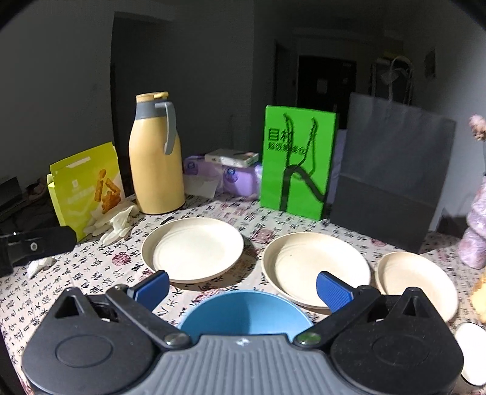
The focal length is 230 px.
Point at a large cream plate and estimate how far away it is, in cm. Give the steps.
Position in the image: (194, 250)
Edges: (142, 257), (243, 243)
Size in the image = √((243 - 142)² + (257 - 243)²) = 102 px
Actual size ≈ 19.9 cm
Depth = focal length × actual size / size in the image = 230 × 19.9 / 102 = 44.9 cm
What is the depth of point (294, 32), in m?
3.245
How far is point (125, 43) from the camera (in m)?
2.229
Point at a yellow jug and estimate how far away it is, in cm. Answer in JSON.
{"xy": [154, 147], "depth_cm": 49.6}
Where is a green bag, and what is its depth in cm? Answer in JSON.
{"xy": [299, 136], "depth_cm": 50.5}
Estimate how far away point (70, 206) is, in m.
0.414
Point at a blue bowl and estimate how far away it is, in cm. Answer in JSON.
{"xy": [235, 313], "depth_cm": 27.4}
